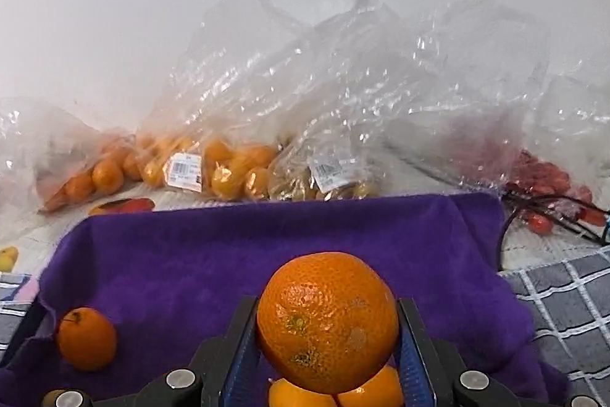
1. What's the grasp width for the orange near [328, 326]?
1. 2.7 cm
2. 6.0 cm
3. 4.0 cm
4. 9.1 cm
3
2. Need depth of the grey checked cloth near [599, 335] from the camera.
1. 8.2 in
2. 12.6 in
1
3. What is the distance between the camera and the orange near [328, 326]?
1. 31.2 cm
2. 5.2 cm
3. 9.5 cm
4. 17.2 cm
3
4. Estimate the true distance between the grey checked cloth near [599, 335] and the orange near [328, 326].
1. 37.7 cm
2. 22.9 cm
2
